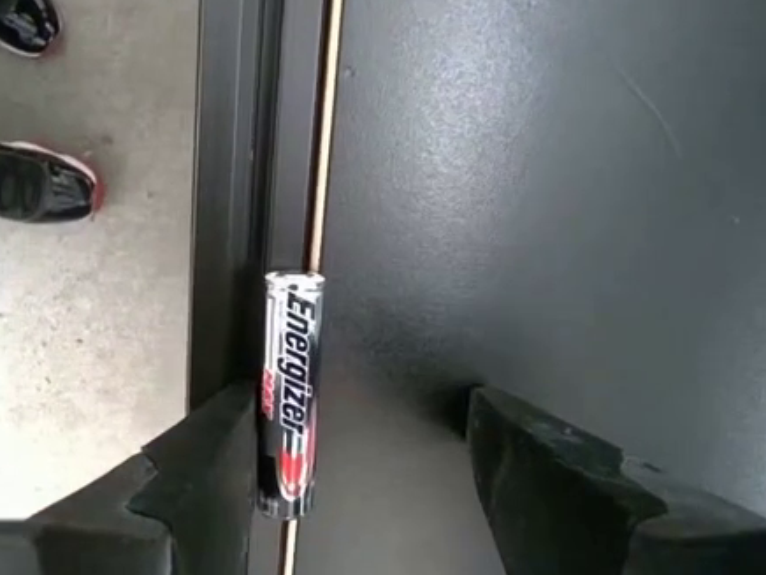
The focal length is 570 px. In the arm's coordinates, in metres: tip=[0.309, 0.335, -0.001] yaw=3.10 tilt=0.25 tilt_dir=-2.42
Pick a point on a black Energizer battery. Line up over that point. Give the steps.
Black Energizer battery: at (290, 393)
Spot straight below the gripper: (364, 406)
Gap right in the image ≈ -0.015 m
Gap up in the image ≈ 0.008 m
Image right, in the arm's axes = (cos(yaw), sin(yaw)) = (cos(3.10), sin(3.10)) = (-0.999, 0.042)
Image up, in the arm's axes = (-sin(yaw), cos(yaw)) = (-0.042, -0.999)
Move = gap right × image right + gap up × image up = -0.015 × (-0.999, 0.042) + 0.008 × (-0.042, -0.999) = (0.015, -0.009) m
New position = tip + move = (0.309, 0.335) + (0.015, -0.009) = (0.324, 0.326) m
Distance to move = √(0.015² + (-0.009)²) = 0.017 m
Lined up to begin with (within 0.02 m)? 0.017 < 0.02, so yes
